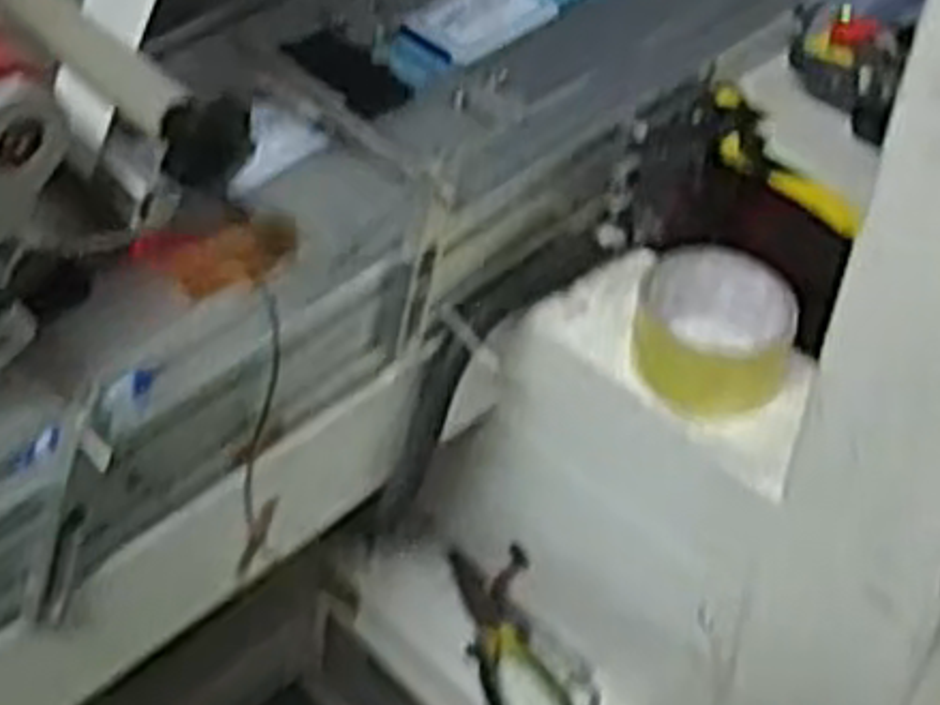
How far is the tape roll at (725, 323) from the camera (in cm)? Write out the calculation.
Endpoints: (712, 245), (712, 422)
True size ≈ 10.2 cm
Apparent size = 422 - 245 = 177 px
Focal length ≈ 1480 px
Distance from the camera = focal length · true size / apparent size = 1480 · 10.2 / 177 = 85.3 cm
